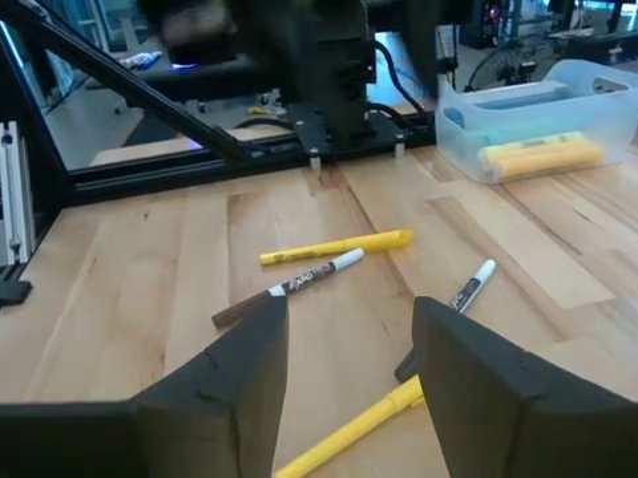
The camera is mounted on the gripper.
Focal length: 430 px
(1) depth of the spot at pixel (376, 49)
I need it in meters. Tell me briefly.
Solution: 0.488 m from the camera.
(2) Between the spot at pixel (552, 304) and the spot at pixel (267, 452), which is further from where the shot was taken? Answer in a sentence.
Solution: The spot at pixel (552, 304) is farther.
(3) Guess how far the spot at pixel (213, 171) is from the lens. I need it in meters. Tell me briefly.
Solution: Roughly 0.519 m from the viewpoint.
